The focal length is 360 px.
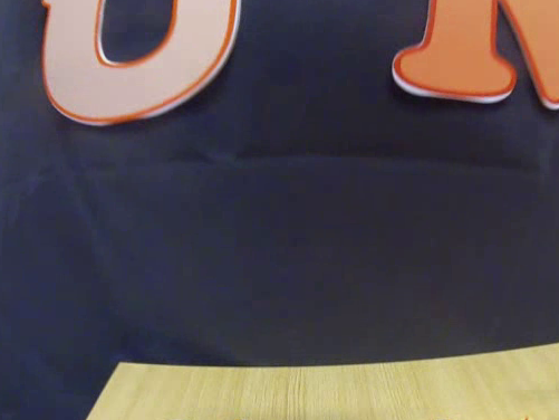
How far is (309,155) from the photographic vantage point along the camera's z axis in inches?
13.57

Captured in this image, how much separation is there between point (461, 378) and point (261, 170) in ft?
1.346

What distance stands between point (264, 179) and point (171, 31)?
19.9cm

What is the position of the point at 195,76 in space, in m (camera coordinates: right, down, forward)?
(-0.082, -0.145, 0.311)

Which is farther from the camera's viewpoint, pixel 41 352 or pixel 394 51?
pixel 41 352

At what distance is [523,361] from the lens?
39.7 cm

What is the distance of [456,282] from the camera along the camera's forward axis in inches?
15.26

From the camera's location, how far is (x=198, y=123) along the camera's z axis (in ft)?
1.119

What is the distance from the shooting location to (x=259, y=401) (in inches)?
16.42

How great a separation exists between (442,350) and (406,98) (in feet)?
1.268

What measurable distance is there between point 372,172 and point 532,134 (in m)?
0.184

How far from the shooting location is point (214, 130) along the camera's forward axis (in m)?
0.343

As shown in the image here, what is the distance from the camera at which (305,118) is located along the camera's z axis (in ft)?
1.080

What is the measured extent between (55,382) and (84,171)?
403 millimetres

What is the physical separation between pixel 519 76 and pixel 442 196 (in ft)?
0.565

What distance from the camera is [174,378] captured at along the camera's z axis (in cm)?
48.1

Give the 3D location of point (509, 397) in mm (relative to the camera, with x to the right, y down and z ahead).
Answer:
(306, 274, 341)

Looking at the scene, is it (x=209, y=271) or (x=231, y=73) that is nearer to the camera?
(x=231, y=73)

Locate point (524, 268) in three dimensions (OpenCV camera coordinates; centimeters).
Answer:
(30.8, 7.1, 36.8)

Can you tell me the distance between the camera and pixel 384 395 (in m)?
0.396
